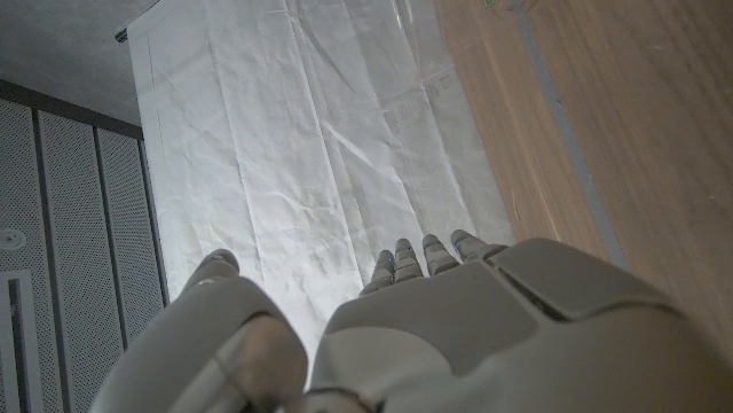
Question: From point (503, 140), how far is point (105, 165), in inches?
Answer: 67.2

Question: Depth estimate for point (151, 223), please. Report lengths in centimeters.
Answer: 135.2

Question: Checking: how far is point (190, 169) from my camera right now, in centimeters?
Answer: 70.1

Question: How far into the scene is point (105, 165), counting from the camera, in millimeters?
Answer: 1252

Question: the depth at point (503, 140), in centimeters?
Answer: 40.2

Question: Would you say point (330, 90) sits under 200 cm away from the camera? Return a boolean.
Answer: true

